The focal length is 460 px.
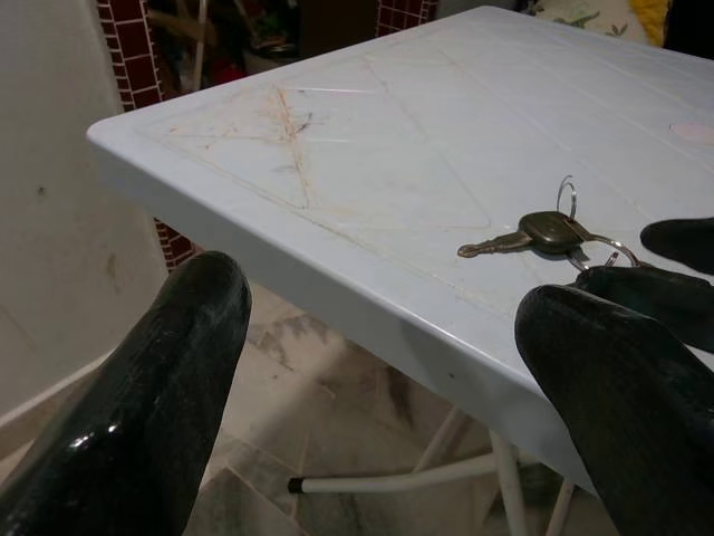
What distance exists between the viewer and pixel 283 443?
863mm

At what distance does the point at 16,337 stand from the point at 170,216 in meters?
0.671

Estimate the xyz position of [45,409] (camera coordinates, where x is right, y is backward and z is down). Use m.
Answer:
(-0.583, -0.836, 0.265)

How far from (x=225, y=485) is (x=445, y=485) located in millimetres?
402

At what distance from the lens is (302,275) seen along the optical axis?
24.1cm

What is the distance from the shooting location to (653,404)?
0.062 metres

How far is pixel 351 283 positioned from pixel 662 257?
18.1 cm

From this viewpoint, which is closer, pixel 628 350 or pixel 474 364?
pixel 628 350

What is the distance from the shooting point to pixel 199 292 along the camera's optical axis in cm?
8.0

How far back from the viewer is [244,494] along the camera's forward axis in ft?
2.647

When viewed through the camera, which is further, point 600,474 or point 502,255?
point 502,255

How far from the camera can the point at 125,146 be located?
30.6 cm

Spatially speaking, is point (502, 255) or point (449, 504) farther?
point (449, 504)

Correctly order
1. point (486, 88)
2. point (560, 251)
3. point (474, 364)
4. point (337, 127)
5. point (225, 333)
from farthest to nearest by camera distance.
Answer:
point (486, 88) > point (337, 127) > point (560, 251) > point (474, 364) > point (225, 333)

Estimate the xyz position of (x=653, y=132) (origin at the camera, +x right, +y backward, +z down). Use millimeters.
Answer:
(276, -419, -126)

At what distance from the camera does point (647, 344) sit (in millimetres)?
68

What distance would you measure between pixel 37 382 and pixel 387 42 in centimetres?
83.1

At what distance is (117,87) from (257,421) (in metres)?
0.635

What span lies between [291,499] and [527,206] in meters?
0.724

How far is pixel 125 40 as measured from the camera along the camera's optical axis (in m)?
0.649

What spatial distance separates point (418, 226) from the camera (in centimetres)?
26.4

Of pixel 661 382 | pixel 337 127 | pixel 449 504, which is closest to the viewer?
pixel 661 382

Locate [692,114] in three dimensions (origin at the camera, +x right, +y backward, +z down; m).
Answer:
(0.351, -0.470, -0.160)
